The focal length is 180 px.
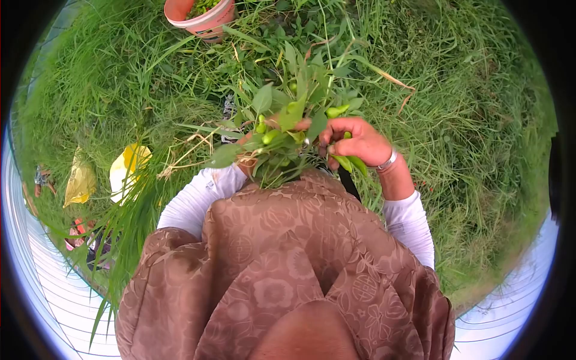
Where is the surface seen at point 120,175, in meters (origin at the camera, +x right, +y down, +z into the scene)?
(-1.012, -0.020, 0.818)

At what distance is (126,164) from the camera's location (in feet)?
2.62

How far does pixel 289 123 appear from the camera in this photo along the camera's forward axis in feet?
0.80

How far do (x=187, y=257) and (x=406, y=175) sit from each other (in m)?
0.30

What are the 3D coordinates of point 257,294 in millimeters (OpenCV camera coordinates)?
(-18, 82, 111)

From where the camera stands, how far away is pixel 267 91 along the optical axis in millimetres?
244

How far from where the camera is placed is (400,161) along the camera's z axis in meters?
0.23

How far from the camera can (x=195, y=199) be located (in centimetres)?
27.9

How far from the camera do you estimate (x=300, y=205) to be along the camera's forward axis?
0.588 feet

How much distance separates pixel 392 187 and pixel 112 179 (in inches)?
58.22

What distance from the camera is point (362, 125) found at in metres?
0.24

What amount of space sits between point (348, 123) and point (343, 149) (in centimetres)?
4.0

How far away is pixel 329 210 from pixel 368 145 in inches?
4.70

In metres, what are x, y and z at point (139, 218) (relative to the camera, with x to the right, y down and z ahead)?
(-0.516, 0.141, 0.501)

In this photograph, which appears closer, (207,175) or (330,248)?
(330,248)

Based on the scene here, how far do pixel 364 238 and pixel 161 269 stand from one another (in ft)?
0.62

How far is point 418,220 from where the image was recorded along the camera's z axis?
0.797 ft

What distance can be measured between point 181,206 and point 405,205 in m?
0.37

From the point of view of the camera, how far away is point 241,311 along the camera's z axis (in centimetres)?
10.0
